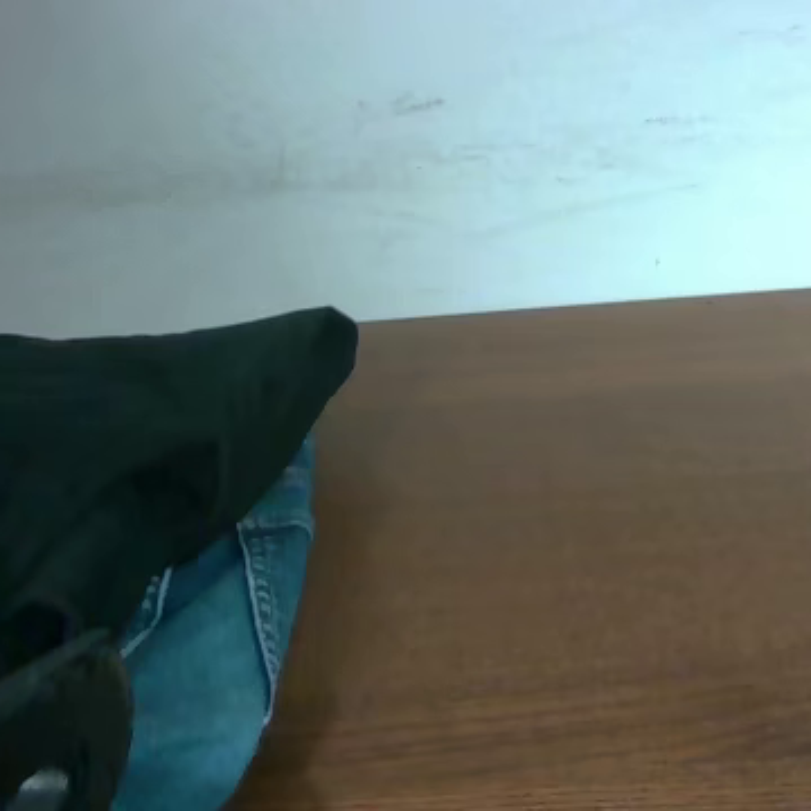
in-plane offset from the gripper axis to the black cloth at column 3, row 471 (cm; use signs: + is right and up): (-16.5, -5.6)
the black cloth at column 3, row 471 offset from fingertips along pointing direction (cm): 14.1
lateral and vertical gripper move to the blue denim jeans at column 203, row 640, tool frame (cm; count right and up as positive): (-10.9, -13.1)
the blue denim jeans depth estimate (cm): 28.0
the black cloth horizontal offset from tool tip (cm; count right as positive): -16.5
